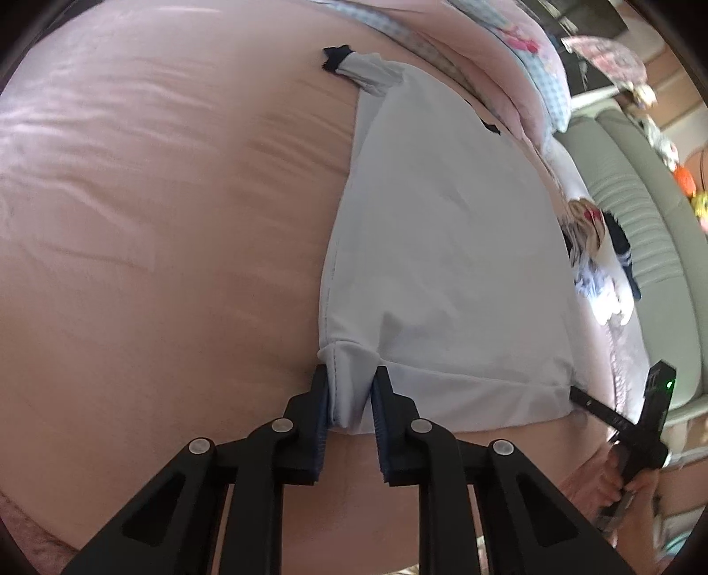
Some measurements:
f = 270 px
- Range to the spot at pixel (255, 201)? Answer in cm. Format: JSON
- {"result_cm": 15.1}
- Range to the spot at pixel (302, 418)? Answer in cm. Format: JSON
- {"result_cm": 8.0}
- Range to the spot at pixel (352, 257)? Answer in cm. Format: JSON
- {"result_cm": 15.6}
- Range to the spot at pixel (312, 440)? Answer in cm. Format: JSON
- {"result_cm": 7.2}
